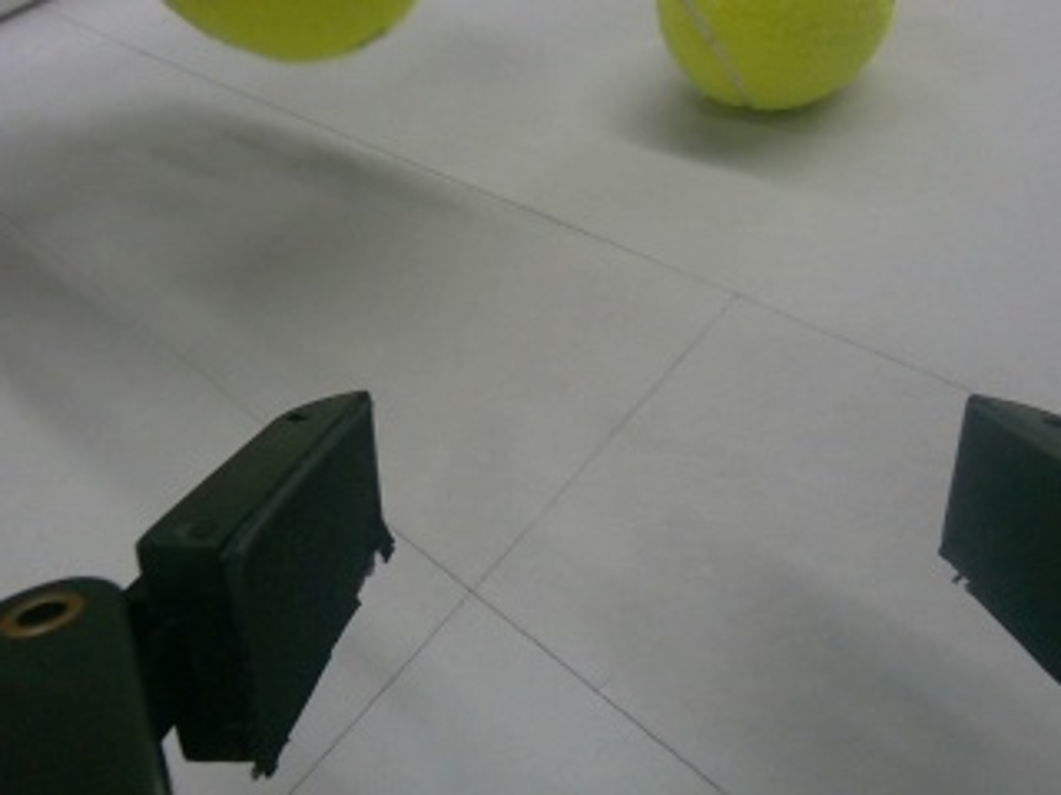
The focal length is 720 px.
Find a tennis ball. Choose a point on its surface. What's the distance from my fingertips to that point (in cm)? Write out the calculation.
Where the fingertips would meet: at (652, 439), depth ~ 11.2 cm
Tennis ball: at (770, 54), depth ~ 18.8 cm
Ahead = object depth - fingertip depth = 18.8 - 11.2 = 7.6 cm
Right of the fingertips ~ 3.7 cm
Down from the fingertips ~ -9.6 cm
Distance = sqrt(ahead**2 + right**2 + down**2) = sqrt(7.6**2 + 3.7**2 + (-9.6)**2) = 12.8 cm
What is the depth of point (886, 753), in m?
0.11
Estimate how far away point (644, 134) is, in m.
0.22
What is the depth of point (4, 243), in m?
0.24
